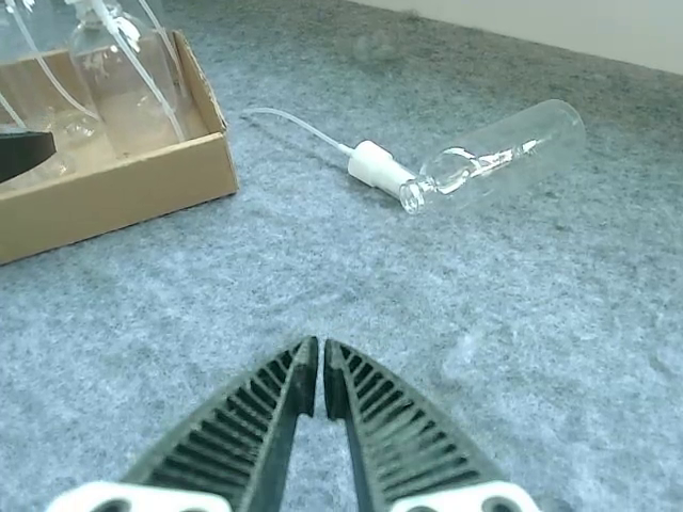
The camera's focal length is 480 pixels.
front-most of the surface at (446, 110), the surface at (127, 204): The surface at (127, 204)
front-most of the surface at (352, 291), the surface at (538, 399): The surface at (538, 399)
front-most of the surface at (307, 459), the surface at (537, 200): The surface at (307, 459)
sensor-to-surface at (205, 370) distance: 8 inches
